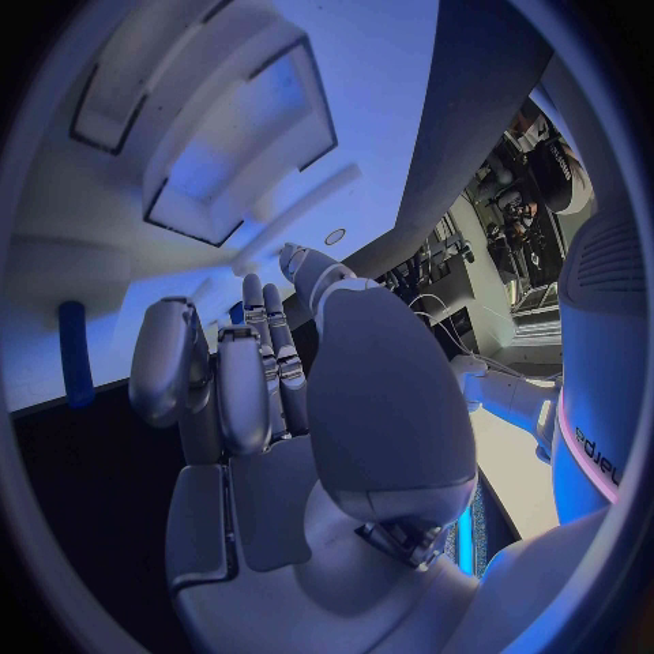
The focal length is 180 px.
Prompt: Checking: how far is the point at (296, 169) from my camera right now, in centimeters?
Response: about 6 centimeters

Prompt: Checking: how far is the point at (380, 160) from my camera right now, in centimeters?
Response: about 10 centimeters

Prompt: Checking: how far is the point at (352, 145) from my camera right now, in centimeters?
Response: about 8 centimeters

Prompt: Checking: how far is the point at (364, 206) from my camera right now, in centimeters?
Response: about 15 centimeters

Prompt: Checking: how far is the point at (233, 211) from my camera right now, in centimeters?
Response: about 7 centimeters

